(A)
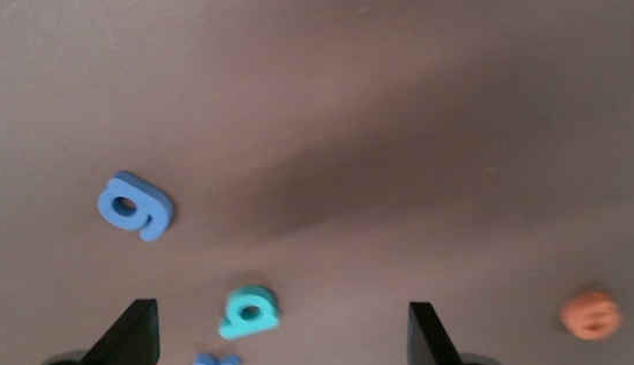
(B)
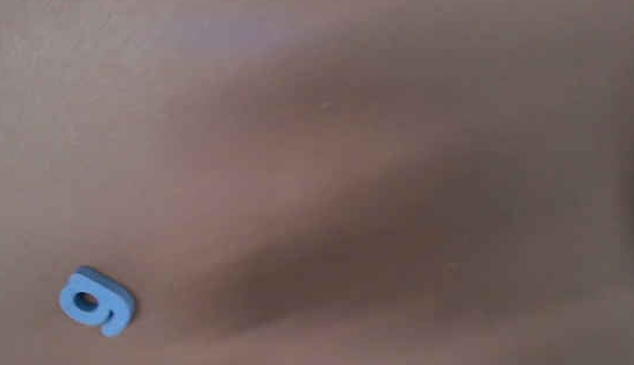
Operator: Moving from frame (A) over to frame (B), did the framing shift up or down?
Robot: up
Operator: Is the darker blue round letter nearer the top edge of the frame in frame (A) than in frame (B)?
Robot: yes
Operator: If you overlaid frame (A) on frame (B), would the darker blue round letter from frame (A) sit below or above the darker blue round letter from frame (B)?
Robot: above
